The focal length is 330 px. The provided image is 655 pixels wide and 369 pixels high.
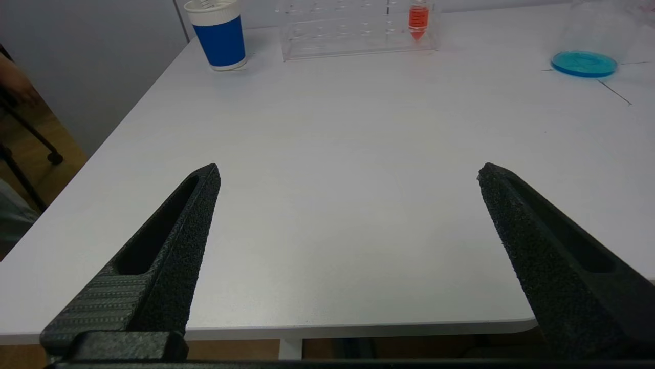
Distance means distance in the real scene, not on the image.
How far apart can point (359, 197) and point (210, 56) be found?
0.369 meters

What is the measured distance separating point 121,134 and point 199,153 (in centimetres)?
13.0

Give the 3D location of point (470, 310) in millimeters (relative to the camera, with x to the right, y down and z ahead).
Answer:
(94, 82, 210)

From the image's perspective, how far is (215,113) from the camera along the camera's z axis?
1.398 feet

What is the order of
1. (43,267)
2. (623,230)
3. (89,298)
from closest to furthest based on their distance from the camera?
(89,298), (623,230), (43,267)

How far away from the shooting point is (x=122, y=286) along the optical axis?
7.1 cm

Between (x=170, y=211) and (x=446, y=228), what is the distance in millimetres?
219

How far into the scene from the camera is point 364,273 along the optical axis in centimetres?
23.7

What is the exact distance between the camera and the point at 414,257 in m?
0.243

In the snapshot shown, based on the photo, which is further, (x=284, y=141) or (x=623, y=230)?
(x=284, y=141)

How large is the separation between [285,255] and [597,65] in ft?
1.493

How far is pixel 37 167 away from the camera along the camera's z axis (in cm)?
176.2

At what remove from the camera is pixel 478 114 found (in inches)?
14.59

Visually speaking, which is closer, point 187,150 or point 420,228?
point 420,228

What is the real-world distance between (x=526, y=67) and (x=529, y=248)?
0.454m

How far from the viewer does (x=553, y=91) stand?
394 mm

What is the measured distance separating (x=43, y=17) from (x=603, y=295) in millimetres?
948

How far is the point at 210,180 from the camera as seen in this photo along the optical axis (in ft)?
0.366

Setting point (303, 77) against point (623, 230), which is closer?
point (623, 230)

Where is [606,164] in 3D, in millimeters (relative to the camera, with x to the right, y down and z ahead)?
(255, -16, 295)

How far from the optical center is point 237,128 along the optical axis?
395 millimetres

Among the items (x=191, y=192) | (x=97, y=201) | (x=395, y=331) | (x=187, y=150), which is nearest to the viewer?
(x=191, y=192)

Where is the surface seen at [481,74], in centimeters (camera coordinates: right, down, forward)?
(21.3, -14.6, 44.4)
